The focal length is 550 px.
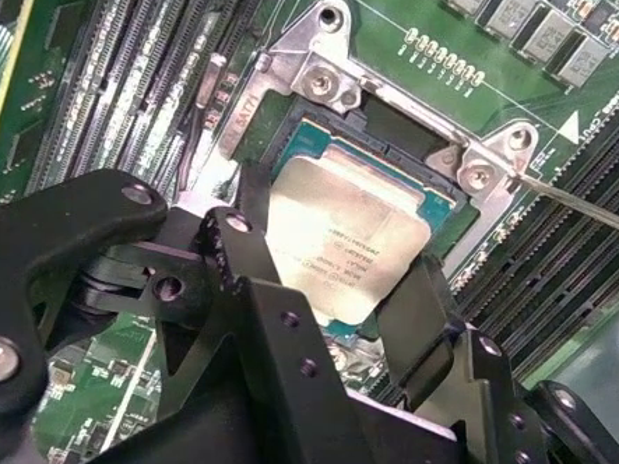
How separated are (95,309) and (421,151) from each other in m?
0.090

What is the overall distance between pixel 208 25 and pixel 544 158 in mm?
91

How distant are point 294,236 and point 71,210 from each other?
0.065m

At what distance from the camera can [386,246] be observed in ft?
0.478

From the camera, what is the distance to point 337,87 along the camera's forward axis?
0.436 feet

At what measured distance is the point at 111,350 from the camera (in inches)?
7.05

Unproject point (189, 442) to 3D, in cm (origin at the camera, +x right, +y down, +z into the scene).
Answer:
(-1.5, 2.5, 6.5)

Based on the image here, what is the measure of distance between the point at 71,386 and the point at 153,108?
0.347ft

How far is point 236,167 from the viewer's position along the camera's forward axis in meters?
0.148

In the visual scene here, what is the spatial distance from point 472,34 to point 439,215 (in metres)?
0.045

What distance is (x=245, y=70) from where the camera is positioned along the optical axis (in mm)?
136

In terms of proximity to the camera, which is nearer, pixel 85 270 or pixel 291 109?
pixel 85 270

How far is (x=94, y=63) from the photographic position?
0.134 meters

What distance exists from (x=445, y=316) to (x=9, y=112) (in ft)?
0.338

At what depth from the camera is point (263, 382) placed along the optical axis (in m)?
0.073

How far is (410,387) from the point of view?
126 mm

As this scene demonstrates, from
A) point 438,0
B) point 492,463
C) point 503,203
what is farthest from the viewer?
point 503,203

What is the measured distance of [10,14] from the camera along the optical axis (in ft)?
0.416

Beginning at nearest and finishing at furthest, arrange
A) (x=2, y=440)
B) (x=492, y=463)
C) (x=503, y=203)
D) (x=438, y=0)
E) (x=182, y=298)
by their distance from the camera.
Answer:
(x=2, y=440) → (x=492, y=463) → (x=182, y=298) → (x=438, y=0) → (x=503, y=203)

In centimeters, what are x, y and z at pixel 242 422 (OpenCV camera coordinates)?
(-0.9, 2.5, 7.2)

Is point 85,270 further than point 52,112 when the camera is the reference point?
No

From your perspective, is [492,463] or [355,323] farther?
[355,323]

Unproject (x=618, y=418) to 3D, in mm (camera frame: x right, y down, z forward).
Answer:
(88, 53, 155)
